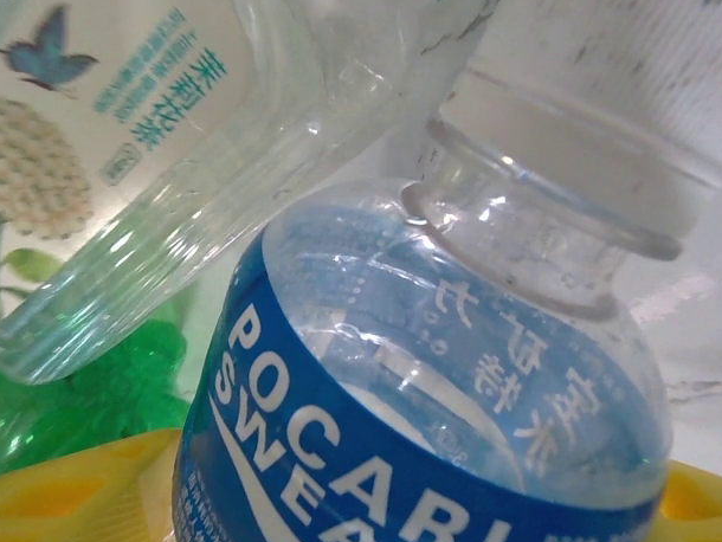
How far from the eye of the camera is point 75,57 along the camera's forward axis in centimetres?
13.4

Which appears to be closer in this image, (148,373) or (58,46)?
(58,46)

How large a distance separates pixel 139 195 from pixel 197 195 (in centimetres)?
2.2

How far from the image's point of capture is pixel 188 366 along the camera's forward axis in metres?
0.157

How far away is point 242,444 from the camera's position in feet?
0.204

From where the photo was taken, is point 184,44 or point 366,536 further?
point 184,44

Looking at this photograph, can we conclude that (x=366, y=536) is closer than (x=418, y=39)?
Yes

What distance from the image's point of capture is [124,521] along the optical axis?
0.068m

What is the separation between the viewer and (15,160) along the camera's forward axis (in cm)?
15.0

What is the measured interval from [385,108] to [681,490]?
0.094 metres

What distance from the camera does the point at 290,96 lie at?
119mm

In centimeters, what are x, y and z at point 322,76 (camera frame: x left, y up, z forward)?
(0.9, 4.8, 11.5)

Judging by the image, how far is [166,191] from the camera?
5.25 inches

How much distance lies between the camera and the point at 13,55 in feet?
0.460

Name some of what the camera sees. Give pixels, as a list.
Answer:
- blue-labelled plastic bottle (451, 437)
- clear bottle (156, 165)

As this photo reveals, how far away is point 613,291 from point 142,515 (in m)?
0.106

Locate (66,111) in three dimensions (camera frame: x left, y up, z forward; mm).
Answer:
(90, 49, 140)

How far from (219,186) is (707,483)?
0.121 m
